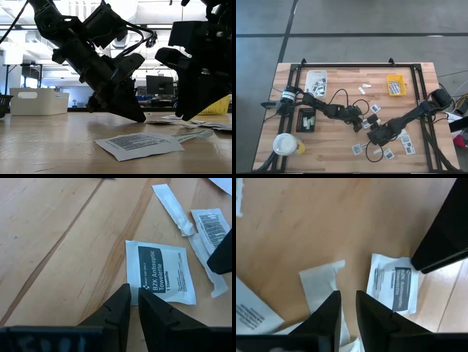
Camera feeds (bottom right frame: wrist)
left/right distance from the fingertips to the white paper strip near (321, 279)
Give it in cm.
Left 2.0 cm.
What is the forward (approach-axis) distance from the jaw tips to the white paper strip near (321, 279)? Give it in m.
0.008 m.
